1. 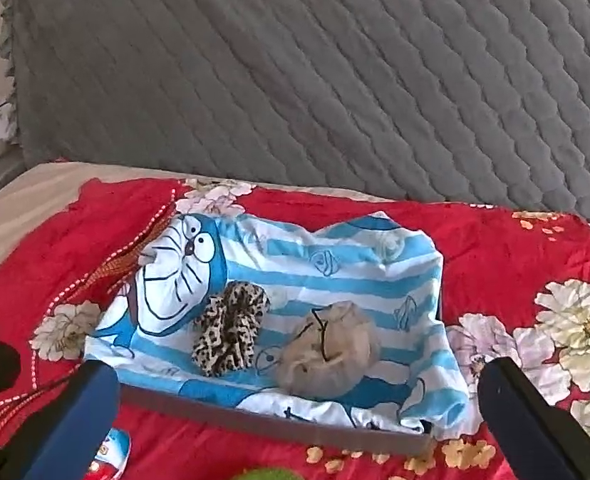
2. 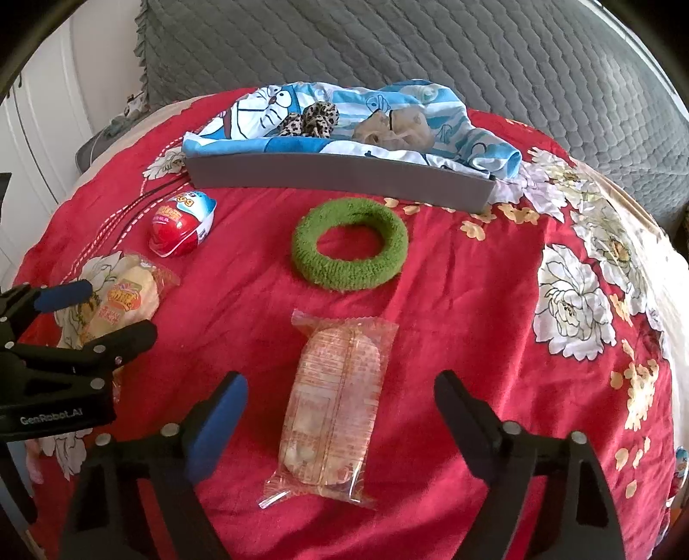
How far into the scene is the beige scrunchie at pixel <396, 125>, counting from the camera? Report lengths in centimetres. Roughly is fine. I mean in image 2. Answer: 21 centimetres.
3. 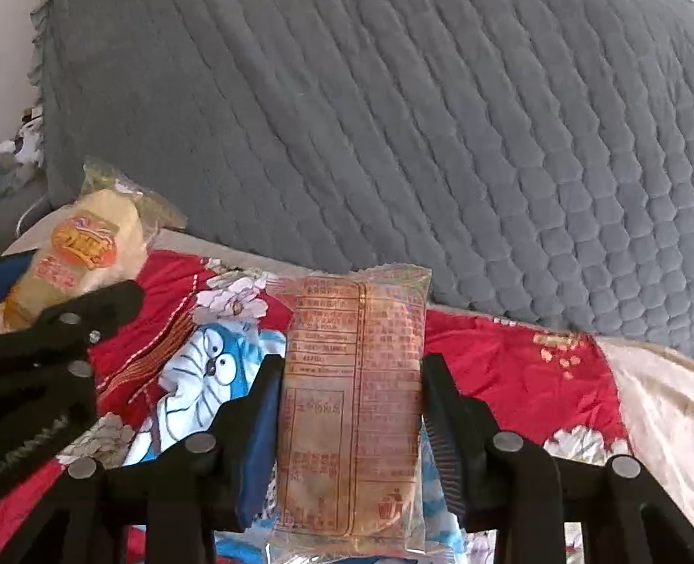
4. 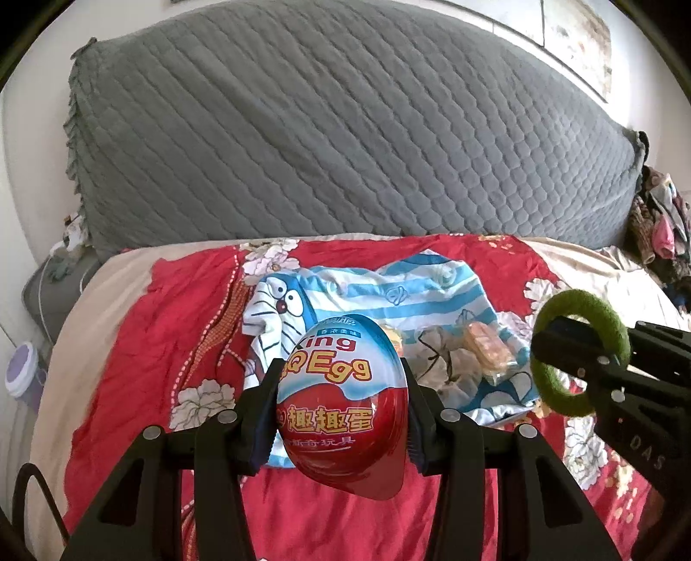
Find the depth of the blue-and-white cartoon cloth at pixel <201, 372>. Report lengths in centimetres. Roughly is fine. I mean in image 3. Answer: 42 centimetres.
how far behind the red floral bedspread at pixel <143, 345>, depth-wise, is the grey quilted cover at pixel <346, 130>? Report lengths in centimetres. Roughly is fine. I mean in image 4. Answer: 16 centimetres.
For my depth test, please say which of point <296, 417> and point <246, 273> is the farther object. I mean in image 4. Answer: Point <246, 273>.
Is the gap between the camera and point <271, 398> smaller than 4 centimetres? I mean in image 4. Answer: No.
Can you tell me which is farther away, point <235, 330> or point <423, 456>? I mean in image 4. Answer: Point <235, 330>.
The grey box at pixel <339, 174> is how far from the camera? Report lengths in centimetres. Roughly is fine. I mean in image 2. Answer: 21 centimetres.
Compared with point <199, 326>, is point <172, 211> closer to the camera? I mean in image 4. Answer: No.
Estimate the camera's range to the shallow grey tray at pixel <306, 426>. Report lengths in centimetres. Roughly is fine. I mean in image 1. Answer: 31 centimetres.
